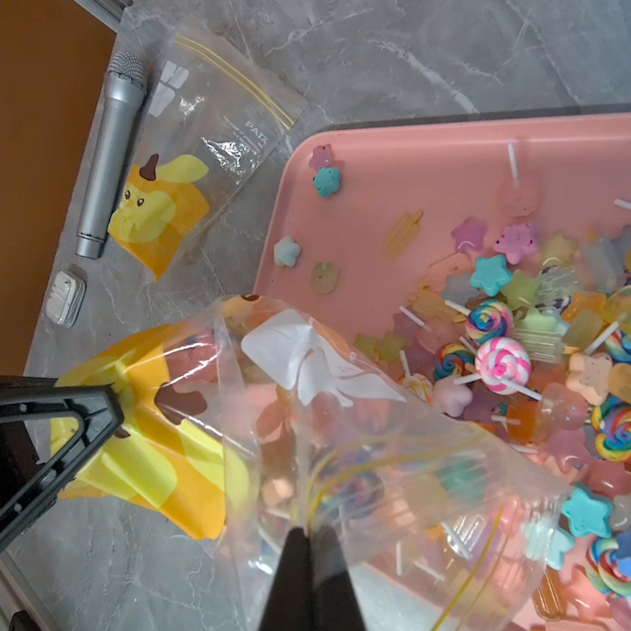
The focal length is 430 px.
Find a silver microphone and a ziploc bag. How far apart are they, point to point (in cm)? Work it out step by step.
Silver microphone: at (124, 73), depth ≈ 50.3 cm
Ziploc bag: at (221, 107), depth ≈ 38.8 cm
Offset in the image plane ≈ 16.4 cm
Depth offset = 50.3 - 38.8 = 11.5 cm
Straight-line distance = √(offset in the image plane² + depth offset²) = √(16.4² + 11.5²) = 20.0 cm
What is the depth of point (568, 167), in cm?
25.0
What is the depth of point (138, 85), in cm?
51.2
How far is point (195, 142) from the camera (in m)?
0.386
